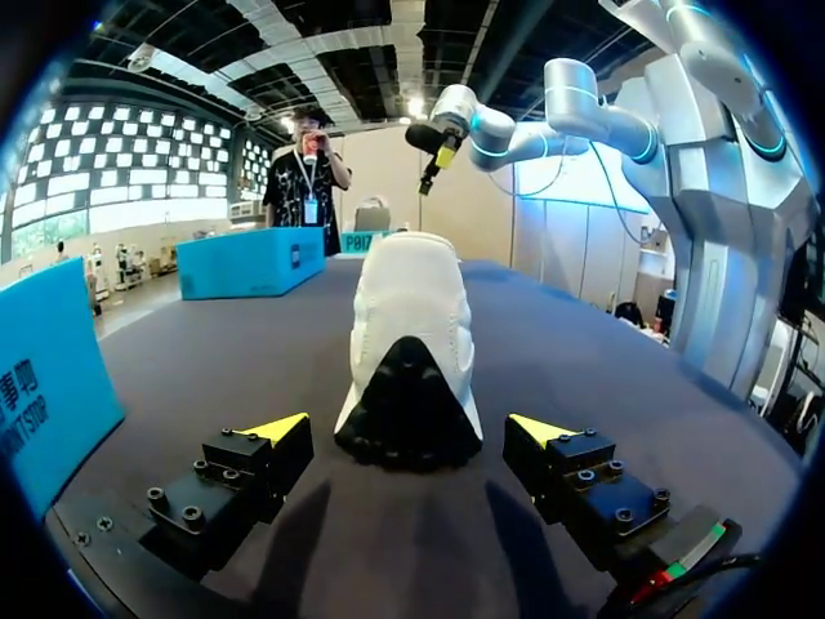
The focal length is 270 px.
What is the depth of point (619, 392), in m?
0.19
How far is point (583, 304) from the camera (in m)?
0.48
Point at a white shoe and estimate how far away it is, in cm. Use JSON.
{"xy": [407, 413], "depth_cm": 12.6}
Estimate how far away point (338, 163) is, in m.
1.33
